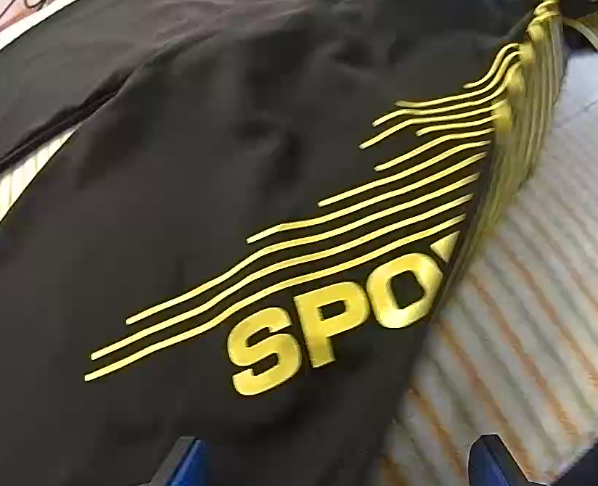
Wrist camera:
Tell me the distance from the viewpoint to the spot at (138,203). Roughly 0.170 metres.
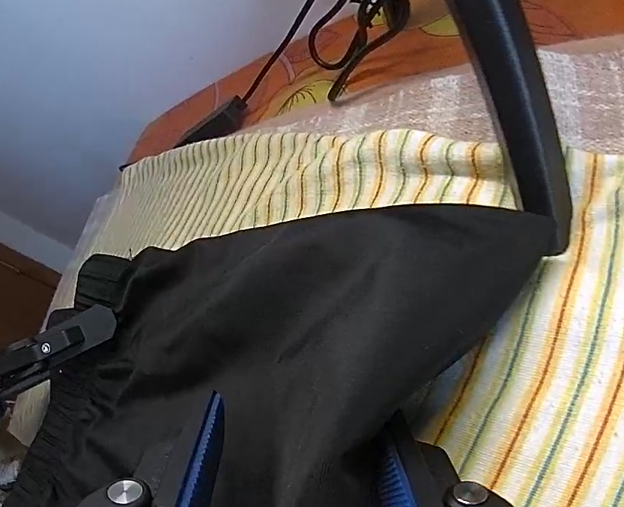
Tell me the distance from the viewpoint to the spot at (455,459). Roughly 0.102 metres.
